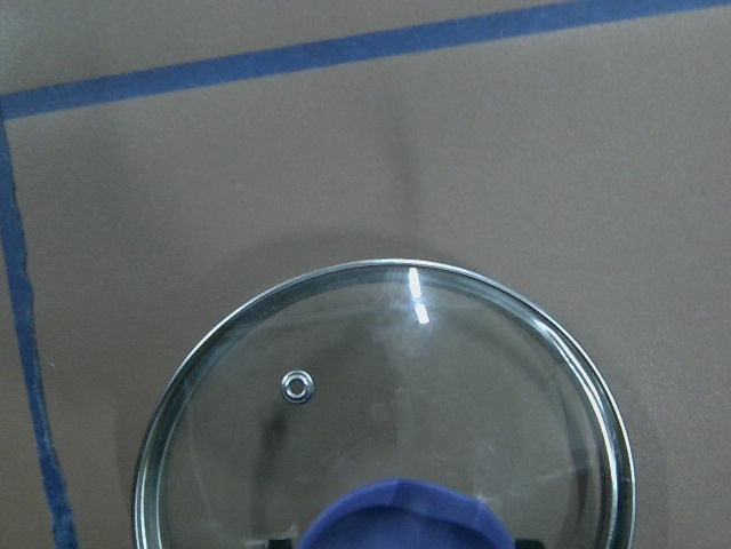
Operator: What's the camera's distance to the spot at pixel 91,445, in mm?
Robot: 210
Operator: I want to know how far the spot at pixel 572,295 is from the camera. Give it in mm.
Robot: 202
Operator: What depth would a depth sensor at the camera report for the spot at pixel 661,345, in mm?
Robot: 202
